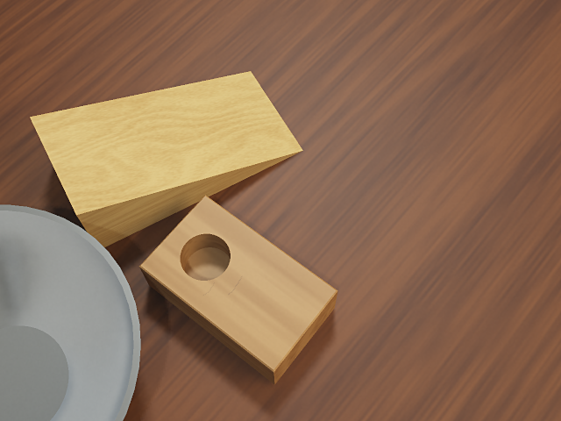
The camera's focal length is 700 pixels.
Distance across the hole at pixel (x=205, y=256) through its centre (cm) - 2 centimeters
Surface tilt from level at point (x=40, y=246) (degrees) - 52 degrees
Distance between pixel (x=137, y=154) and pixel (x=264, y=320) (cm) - 8 centimeters
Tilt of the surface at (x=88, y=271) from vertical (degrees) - 37 degrees
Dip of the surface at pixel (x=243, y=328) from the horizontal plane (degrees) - 0 degrees
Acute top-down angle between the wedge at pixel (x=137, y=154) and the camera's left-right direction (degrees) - 29 degrees
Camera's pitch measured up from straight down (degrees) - 26 degrees
